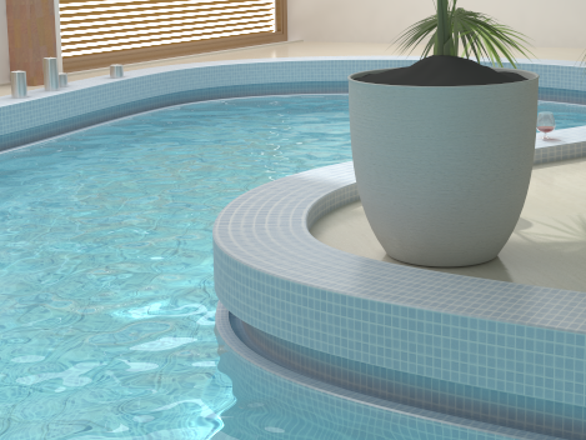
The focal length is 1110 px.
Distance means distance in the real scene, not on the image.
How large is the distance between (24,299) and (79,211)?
60.8 inches

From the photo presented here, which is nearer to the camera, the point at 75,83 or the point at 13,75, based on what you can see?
the point at 13,75

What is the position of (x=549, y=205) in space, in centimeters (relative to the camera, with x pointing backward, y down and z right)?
(-476, -6, 108)

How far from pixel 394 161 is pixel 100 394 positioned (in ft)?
3.98

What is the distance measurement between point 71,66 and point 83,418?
7.79m

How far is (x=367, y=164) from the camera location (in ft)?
12.5

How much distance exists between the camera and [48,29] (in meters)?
9.61

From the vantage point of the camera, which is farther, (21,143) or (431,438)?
(21,143)

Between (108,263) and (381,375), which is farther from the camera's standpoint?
(108,263)

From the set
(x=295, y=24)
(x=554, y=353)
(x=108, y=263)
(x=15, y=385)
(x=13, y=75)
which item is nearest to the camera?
(x=554, y=353)

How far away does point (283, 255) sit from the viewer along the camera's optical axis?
3.75 m

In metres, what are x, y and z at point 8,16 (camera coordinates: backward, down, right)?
(-9.56, -1.78, -2.51)

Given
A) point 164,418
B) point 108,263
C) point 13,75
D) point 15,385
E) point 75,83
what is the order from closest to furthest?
point 164,418
point 15,385
point 108,263
point 13,75
point 75,83

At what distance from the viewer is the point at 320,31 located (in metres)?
13.6

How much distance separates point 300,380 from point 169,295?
107cm

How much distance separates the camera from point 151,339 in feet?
13.0

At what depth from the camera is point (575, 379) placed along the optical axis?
3.01 m

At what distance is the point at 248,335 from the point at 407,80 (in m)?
1.07

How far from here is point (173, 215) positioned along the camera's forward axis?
19.1ft

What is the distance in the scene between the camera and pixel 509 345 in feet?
10.1

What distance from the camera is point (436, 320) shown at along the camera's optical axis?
125 inches

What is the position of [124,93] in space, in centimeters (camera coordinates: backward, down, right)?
(-925, -107, -142)

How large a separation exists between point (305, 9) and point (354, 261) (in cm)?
1039
